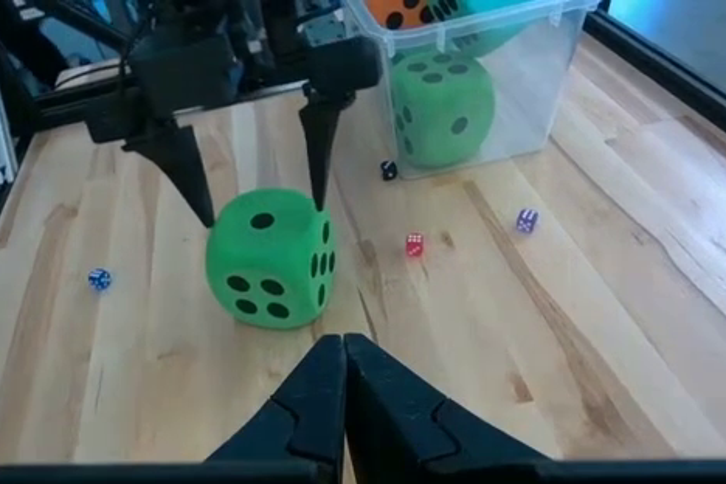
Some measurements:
Projected onto the approach axis, the distance from the fingertips to the green die at pixel 444,106 comes to 0.353 m.
Lining up the fingers on the green die at pixel 444,106 means moving them 0.108 m to the right and 0.039 m up.
